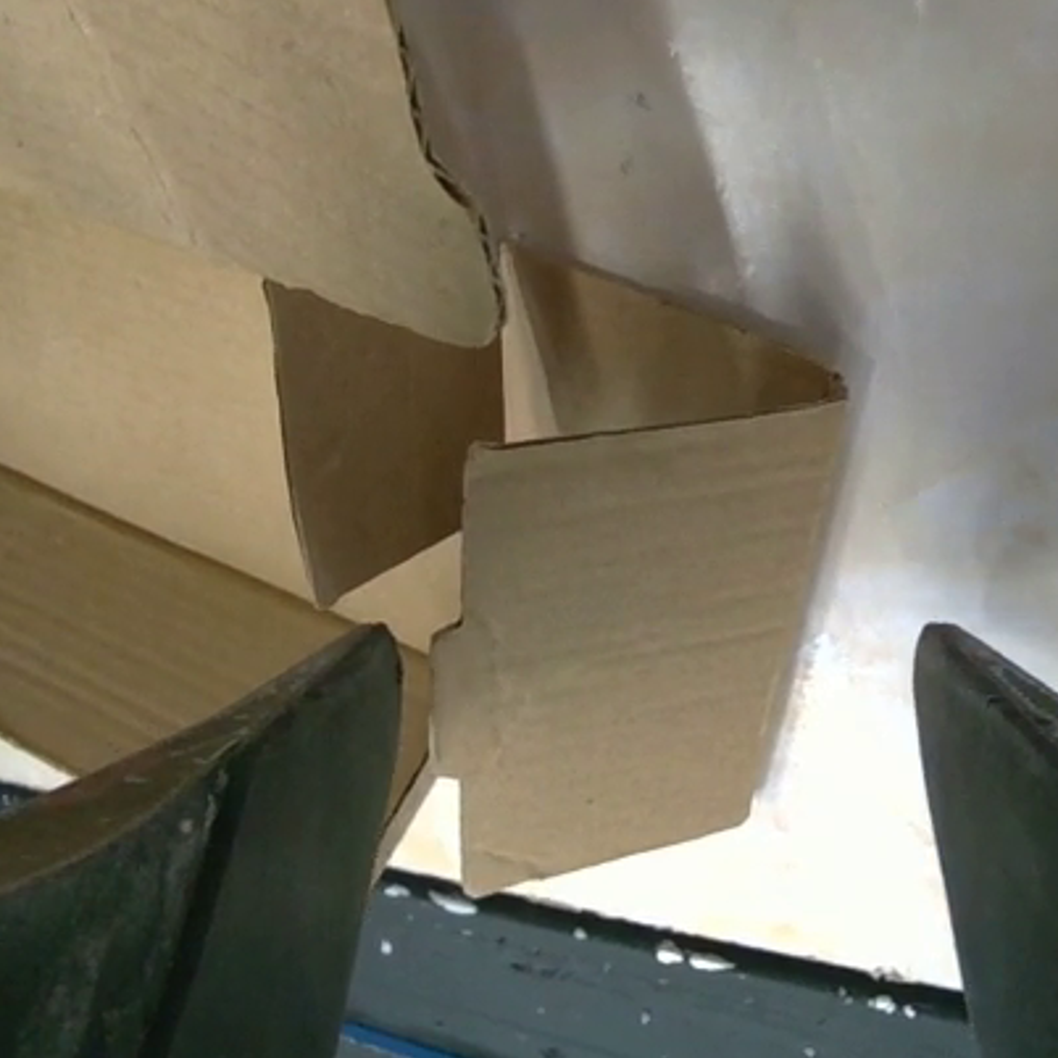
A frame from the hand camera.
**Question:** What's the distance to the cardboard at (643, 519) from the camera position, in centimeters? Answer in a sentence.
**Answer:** Its depth is about 13.3 centimeters.

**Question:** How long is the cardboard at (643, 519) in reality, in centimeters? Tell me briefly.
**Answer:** Probably 8.0 centimeters.

